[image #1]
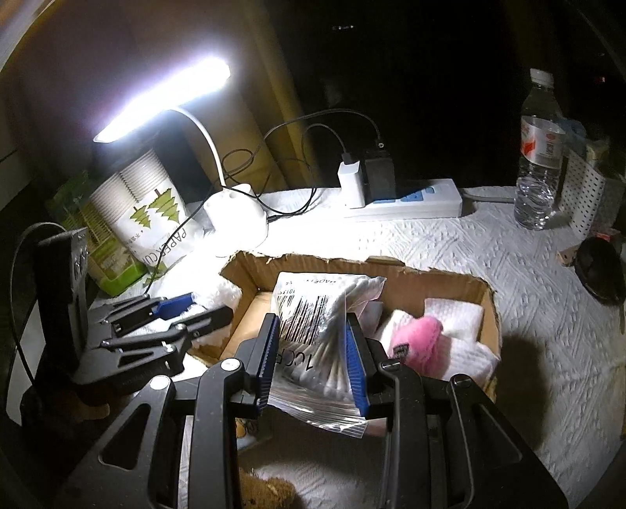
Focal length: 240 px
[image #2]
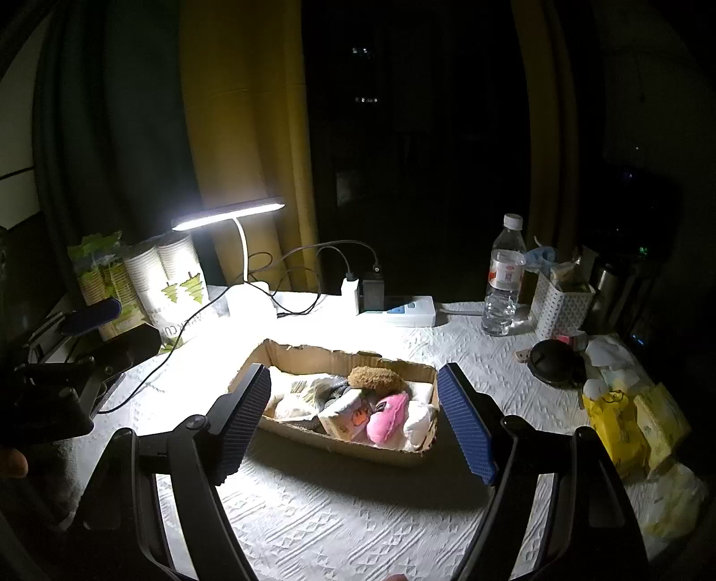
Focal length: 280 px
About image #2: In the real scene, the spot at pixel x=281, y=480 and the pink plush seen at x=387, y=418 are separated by 157 mm, point to point.
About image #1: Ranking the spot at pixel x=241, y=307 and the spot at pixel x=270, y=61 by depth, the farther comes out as the spot at pixel x=270, y=61.
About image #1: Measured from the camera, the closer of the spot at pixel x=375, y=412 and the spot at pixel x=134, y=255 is the spot at pixel x=375, y=412.
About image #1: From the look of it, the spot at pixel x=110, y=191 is 285 mm from the camera.
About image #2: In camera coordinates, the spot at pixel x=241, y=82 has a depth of 433 mm.
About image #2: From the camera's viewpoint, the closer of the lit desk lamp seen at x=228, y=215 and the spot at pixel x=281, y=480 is the spot at pixel x=281, y=480.
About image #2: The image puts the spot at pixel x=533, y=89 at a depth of 583 mm.
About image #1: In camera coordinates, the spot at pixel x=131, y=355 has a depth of 112 mm.
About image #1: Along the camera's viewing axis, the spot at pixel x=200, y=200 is 579 mm out.
